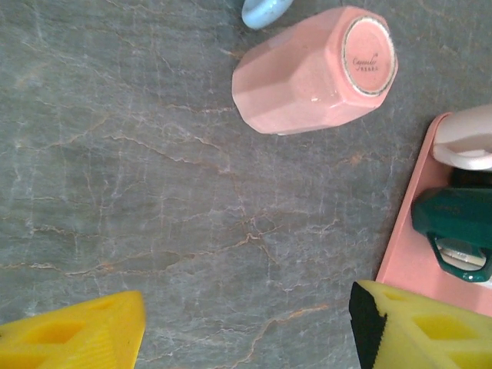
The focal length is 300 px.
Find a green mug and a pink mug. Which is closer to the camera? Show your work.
Green mug: at (451, 215), depth ≈ 33.0 cm
Pink mug: at (325, 72), depth ≈ 17.9 cm
Depths: 17.9 < 33.0
Answer: pink mug
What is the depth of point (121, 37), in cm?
22.4
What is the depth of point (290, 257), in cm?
31.0
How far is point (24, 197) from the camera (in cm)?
20.6
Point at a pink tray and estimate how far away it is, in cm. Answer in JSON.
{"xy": [409, 268], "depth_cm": 39.1}
